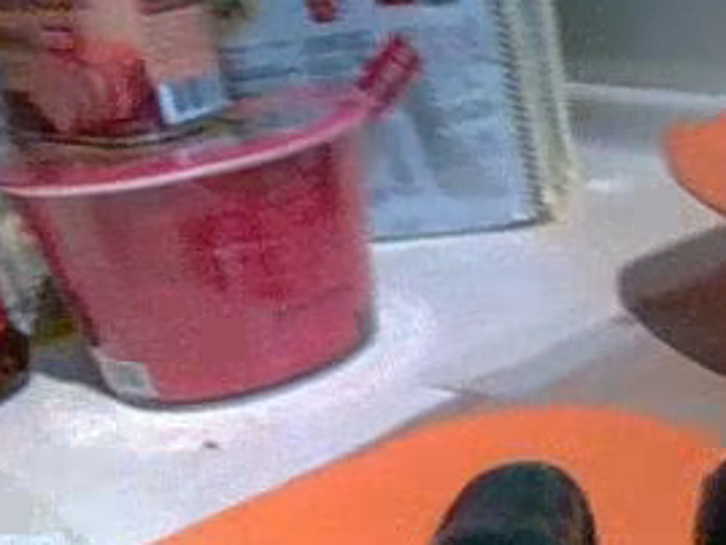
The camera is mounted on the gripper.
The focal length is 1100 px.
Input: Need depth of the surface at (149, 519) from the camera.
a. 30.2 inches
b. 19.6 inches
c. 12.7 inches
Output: c.
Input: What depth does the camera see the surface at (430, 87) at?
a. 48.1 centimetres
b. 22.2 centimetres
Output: a.
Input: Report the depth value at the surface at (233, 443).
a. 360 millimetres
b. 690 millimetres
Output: a.
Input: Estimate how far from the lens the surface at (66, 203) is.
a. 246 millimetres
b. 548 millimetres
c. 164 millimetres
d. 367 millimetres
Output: d.
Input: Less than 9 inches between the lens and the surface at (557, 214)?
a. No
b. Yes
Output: a.
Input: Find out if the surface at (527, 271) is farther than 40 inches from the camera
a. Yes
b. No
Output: b.
